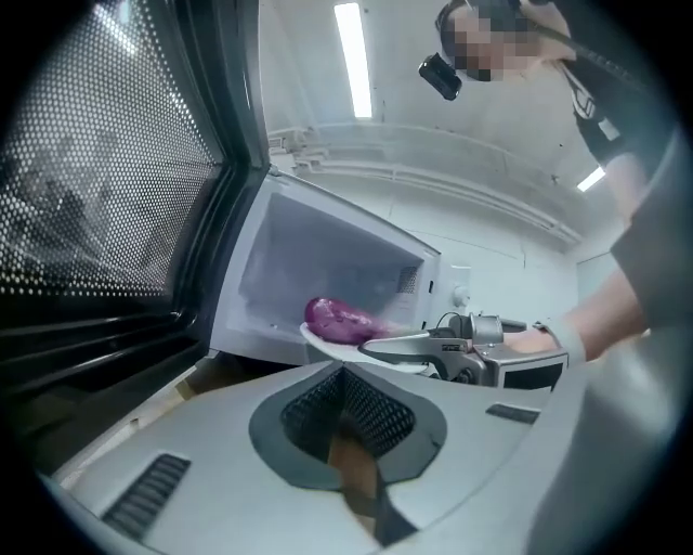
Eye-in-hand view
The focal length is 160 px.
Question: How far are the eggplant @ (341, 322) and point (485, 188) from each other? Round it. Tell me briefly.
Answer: As the crow flies, the eggplant @ (341, 322) to point (485, 188) is 110 in.

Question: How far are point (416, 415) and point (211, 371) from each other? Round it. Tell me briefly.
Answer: As the crow flies, point (416, 415) to point (211, 371) is 8 in.

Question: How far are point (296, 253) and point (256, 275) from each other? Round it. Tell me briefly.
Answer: As the crow flies, point (296, 253) to point (256, 275) is 5 in.

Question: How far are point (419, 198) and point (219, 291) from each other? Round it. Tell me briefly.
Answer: As the crow flies, point (419, 198) to point (219, 291) is 113 in.

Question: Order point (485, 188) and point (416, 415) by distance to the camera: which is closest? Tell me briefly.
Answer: Between point (416, 415) and point (485, 188), the nearer to the camera turns out to be point (416, 415).

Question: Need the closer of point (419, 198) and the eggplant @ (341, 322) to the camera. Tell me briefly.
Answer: Out of point (419, 198) and the eggplant @ (341, 322), closest to the camera is the eggplant @ (341, 322).

